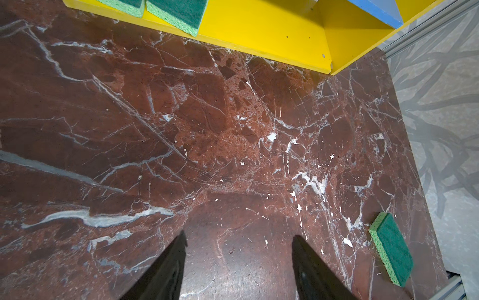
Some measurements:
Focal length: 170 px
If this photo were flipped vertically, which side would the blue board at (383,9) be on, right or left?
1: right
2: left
1
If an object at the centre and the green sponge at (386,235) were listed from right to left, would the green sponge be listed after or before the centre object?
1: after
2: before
2
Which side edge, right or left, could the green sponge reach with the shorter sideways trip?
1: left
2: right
2
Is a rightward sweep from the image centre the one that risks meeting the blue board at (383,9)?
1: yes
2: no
1
